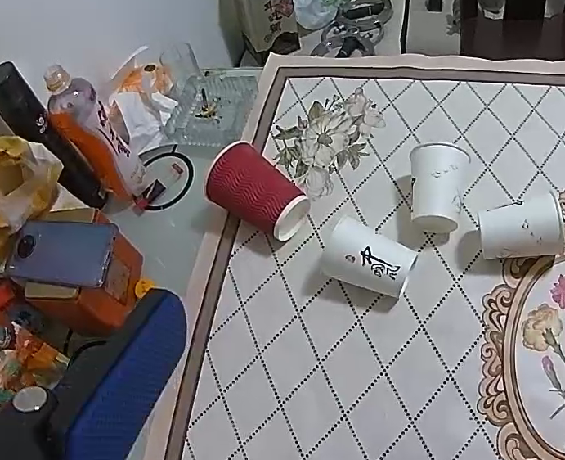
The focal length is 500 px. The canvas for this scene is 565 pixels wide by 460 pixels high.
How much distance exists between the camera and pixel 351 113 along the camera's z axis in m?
0.688

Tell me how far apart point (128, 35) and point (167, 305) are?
32.65 inches

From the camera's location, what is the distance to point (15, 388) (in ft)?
1.713

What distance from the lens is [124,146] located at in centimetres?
65.6

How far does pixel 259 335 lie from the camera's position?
0.559 meters

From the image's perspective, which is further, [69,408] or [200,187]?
[200,187]

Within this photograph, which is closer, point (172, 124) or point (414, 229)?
point (414, 229)

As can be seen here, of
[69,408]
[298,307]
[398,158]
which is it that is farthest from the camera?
[398,158]

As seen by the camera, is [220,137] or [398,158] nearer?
[398,158]

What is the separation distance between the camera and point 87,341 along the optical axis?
1.978ft

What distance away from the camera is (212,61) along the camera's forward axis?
3.778 ft

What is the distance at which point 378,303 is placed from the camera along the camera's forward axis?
1.782 ft

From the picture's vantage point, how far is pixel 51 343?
0.607 metres

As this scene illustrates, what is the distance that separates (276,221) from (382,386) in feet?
0.701

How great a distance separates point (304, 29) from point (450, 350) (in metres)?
0.975

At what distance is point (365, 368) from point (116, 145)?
0.415 meters

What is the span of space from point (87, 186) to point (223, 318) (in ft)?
0.886

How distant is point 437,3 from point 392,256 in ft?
5.607

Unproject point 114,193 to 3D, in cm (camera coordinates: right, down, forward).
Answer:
(-24.1, -4.4, 68.7)

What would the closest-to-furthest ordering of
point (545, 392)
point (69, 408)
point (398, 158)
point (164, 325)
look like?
point (69, 408)
point (164, 325)
point (545, 392)
point (398, 158)

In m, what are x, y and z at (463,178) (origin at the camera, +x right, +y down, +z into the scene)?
(0.205, -0.056, 0.545)

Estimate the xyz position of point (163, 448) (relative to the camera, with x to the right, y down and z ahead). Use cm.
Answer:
(-14.1, 24.6, 51.9)

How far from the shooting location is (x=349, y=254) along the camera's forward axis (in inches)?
20.21
